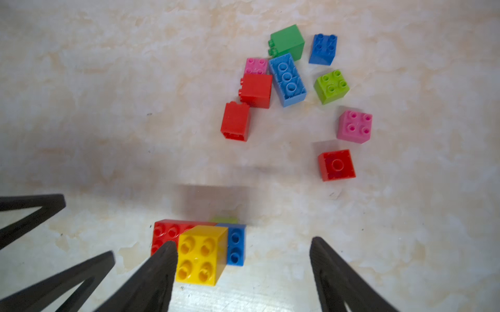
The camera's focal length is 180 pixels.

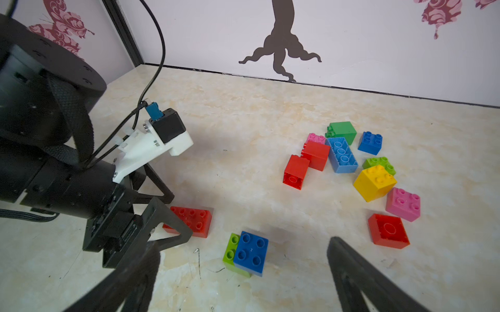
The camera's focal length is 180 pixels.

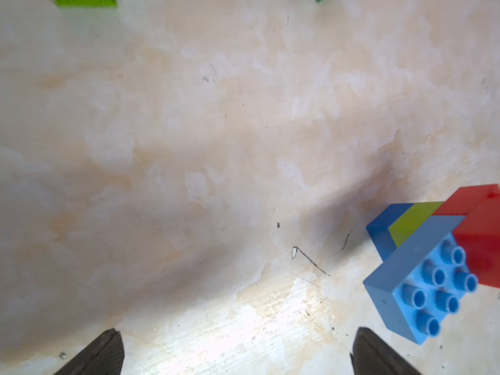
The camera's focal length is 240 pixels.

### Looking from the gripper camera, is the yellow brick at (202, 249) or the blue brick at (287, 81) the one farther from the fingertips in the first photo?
The blue brick.

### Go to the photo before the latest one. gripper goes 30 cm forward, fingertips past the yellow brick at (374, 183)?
Yep.

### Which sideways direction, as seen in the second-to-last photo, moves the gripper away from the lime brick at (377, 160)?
Left.

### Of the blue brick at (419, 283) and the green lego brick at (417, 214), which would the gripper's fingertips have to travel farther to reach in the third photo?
The green lego brick.

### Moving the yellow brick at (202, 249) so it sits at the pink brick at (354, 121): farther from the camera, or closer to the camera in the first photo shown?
Farther.

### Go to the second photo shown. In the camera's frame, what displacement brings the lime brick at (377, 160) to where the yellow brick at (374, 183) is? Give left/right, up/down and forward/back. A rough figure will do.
4 cm left / 3 cm down / 4 cm back.

